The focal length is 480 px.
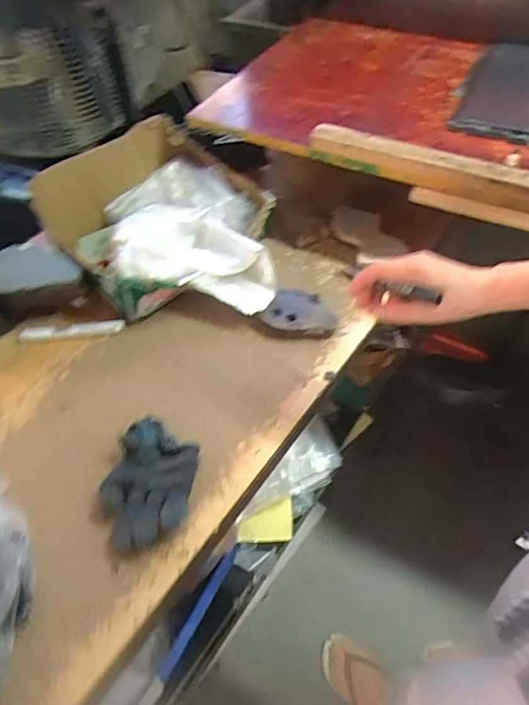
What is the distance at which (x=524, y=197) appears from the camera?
596 mm

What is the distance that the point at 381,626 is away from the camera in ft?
3.799

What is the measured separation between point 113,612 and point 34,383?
1.103ft

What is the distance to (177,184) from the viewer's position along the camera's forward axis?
0.831m

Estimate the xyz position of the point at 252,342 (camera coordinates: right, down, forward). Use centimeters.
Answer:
(-1.8, -1.5, 69.1)

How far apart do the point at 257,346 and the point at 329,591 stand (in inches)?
32.14

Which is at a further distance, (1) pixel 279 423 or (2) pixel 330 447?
(2) pixel 330 447

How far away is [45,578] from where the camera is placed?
1.610 ft

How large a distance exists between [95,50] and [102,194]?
23.11 inches

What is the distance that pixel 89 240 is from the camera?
81.8cm

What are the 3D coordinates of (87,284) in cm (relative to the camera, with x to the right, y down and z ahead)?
(-25.8, -9.9, 69.4)

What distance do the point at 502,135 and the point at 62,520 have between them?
791mm

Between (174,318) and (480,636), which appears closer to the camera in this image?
(174,318)

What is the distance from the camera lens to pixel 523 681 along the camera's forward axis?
0.398m

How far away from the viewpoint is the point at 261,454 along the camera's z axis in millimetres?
575

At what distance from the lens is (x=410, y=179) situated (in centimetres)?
64.5

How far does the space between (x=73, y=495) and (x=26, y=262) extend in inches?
14.59

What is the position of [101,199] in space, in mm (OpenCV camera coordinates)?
(-307, -289, 897)

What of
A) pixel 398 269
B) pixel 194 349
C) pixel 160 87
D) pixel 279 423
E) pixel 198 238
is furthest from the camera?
pixel 160 87

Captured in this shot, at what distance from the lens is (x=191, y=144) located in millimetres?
879

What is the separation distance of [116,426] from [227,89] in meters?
0.621

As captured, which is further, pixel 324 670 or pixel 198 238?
pixel 324 670

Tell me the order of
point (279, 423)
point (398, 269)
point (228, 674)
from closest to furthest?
point (398, 269)
point (279, 423)
point (228, 674)
